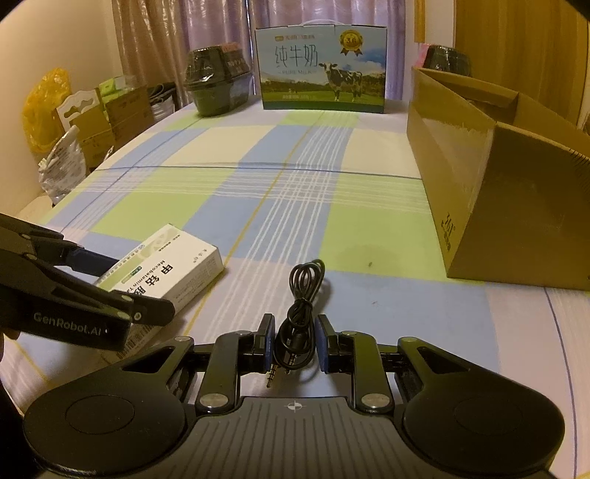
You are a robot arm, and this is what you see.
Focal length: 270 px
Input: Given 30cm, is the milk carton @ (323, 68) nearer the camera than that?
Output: No.
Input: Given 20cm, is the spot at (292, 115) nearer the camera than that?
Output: No.
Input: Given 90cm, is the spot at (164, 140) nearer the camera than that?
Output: Yes.
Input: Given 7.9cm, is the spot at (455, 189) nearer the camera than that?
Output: No.
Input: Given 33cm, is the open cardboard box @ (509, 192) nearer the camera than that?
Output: Yes.
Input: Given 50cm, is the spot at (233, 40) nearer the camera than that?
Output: No.
